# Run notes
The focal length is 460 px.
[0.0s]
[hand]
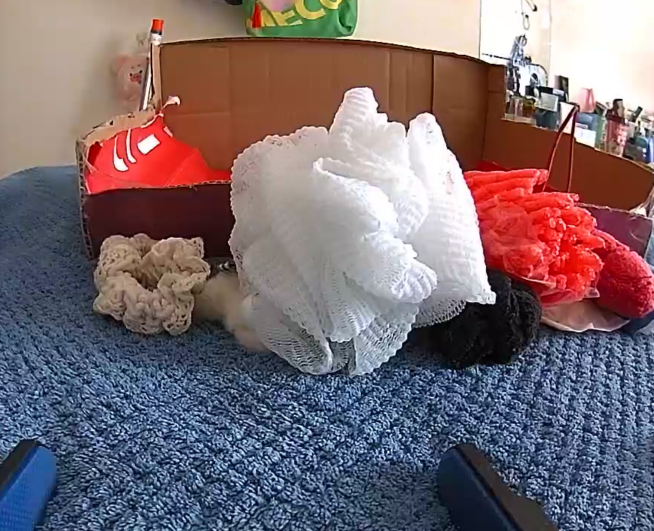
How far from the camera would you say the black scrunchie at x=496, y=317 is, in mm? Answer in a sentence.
Measured from the camera, the black scrunchie at x=496, y=317 is 154 millimetres away.
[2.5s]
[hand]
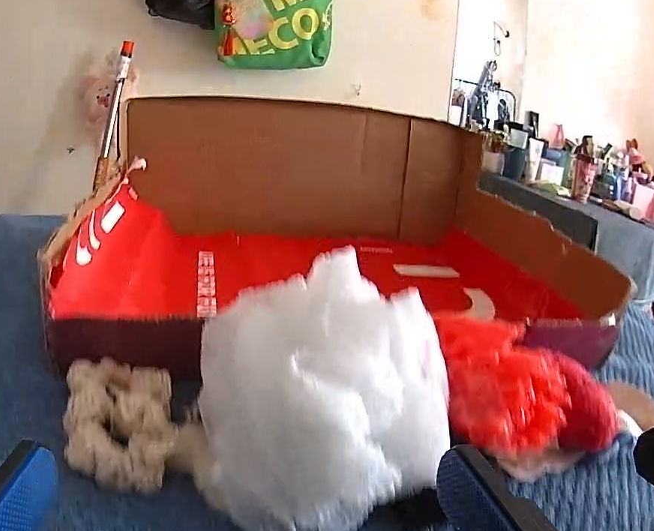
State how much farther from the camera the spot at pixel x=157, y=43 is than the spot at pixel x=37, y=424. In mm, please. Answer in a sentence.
The depth of the spot at pixel x=157, y=43 minus the depth of the spot at pixel x=37, y=424 comes out to 1055 millimetres.
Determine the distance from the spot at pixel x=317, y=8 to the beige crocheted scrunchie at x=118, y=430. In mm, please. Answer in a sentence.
The actual distance between the spot at pixel x=317, y=8 and the beige crocheted scrunchie at x=118, y=430 is close to 1272 millimetres.
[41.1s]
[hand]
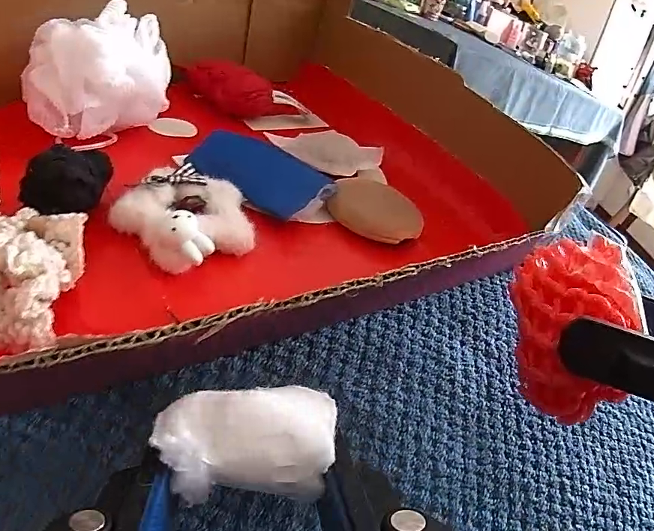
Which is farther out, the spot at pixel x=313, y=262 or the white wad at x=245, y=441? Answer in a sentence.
Between the spot at pixel x=313, y=262 and the white wad at x=245, y=441, the one lying at greater depth is the spot at pixel x=313, y=262.
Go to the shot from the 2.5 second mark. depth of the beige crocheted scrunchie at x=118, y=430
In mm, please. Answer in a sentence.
Seen from the camera, the beige crocheted scrunchie at x=118, y=430 lies at a depth of 159 millimetres.
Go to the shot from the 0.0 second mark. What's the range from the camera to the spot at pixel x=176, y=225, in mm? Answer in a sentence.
The estimated depth of the spot at pixel x=176, y=225 from the camera is 217 millimetres.
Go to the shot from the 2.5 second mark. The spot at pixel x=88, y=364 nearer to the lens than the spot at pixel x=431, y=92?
yes
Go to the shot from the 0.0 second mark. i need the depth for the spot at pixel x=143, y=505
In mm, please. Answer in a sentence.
The spot at pixel x=143, y=505 sits 87 millimetres from the camera.
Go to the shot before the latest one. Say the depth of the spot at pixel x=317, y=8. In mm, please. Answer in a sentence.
The z-distance from the camera to the spot at pixel x=317, y=8 is 1158 millimetres.
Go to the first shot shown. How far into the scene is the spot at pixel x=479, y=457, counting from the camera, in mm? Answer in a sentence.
The spot at pixel x=479, y=457 sits 94 millimetres from the camera.
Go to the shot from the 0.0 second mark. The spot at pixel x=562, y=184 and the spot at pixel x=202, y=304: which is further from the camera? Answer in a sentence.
Checking the spot at pixel x=562, y=184 against the spot at pixel x=202, y=304, the farther from the camera turns out to be the spot at pixel x=562, y=184.
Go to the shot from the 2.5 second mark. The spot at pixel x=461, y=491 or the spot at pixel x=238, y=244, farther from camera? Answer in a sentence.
Between the spot at pixel x=238, y=244 and the spot at pixel x=461, y=491, the one that lies farther from the camera is the spot at pixel x=238, y=244.
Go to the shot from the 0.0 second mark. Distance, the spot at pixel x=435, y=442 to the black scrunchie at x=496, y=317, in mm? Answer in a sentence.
Measured point to point, the spot at pixel x=435, y=442 and the black scrunchie at x=496, y=317 are 55 millimetres apart.
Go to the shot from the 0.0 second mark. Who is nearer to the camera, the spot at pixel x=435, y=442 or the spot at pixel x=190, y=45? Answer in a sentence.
Of the spot at pixel x=435, y=442 and the spot at pixel x=190, y=45, nearest the camera position is the spot at pixel x=435, y=442.
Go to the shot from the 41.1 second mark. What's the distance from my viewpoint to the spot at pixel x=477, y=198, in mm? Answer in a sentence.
The depth of the spot at pixel x=477, y=198 is 282 millimetres.
